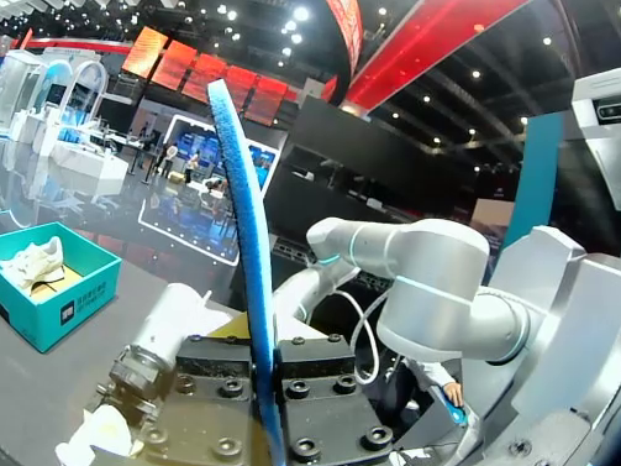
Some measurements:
1. Which is more close to camera, the surface at <342, 309> or the surface at <325, 45>?
The surface at <342, 309>
2. Is the surface at <259, 287> less than 0.5 feet from the camera? Return a boolean.
True
3. Which sits further from the lens, the surface at <417, 155> or the surface at <457, 63>?
The surface at <457, 63>
4. Checking: how far is the surface at <429, 106> from my camera right now?
17.6 feet
5. What distance is the surface at <463, 113> from the camera at?
16.1 feet
